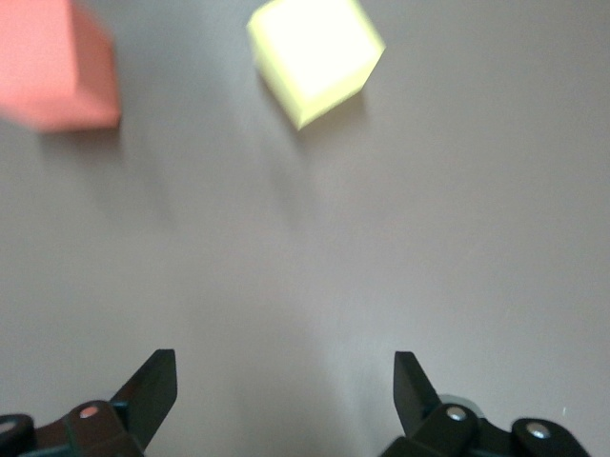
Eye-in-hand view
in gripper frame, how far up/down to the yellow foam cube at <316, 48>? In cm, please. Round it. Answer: Up 17 cm.
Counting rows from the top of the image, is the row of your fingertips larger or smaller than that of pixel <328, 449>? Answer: Smaller.
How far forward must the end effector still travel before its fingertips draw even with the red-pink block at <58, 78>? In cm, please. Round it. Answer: ~7 cm.
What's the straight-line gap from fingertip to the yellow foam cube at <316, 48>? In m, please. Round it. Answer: ~0.19 m.
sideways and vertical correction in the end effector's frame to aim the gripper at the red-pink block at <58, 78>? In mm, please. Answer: Left 138 mm, up 149 mm.
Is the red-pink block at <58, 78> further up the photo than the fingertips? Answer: Yes.
